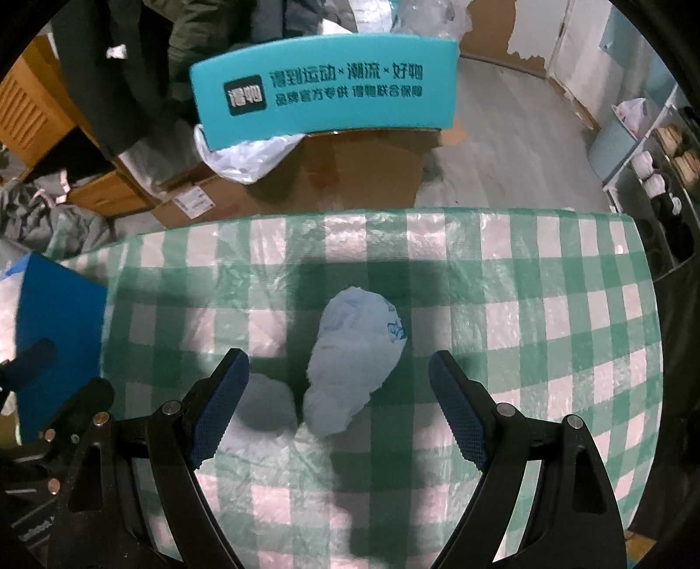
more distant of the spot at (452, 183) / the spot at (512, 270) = the spot at (452, 183)
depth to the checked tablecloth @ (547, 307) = 175 millimeters
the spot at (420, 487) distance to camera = 150 millimeters
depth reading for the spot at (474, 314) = 182 millimeters
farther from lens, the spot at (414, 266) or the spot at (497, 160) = the spot at (497, 160)
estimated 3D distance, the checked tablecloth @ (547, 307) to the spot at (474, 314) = 74 millimeters
